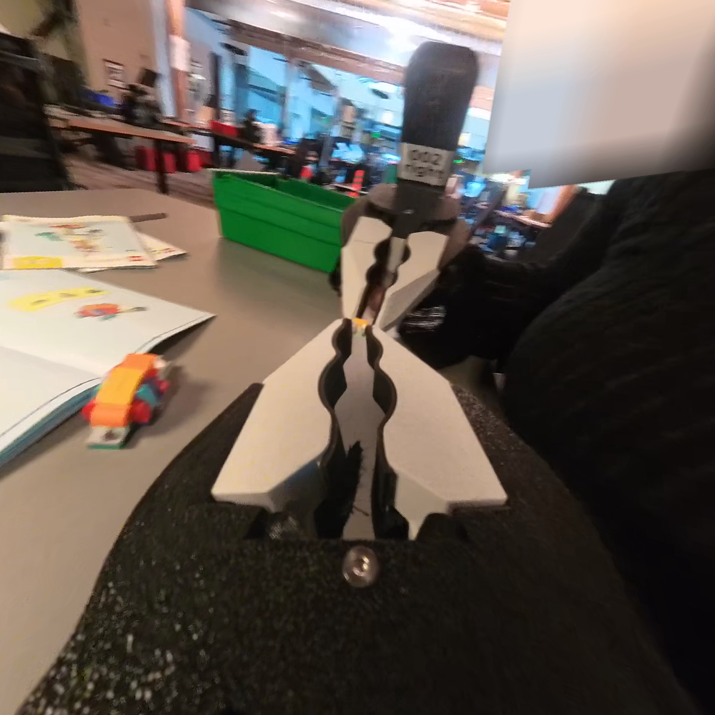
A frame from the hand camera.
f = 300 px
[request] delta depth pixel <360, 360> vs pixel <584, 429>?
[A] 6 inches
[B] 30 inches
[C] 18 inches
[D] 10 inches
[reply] A
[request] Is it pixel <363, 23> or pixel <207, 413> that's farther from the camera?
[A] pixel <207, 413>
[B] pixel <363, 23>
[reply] B
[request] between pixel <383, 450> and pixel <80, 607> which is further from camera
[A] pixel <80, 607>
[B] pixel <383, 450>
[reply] A
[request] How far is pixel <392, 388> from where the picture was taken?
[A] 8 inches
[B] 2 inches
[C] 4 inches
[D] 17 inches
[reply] C
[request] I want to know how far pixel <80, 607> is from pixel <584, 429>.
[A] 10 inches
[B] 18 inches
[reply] A
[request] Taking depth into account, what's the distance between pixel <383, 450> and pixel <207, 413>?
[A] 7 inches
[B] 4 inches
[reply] A
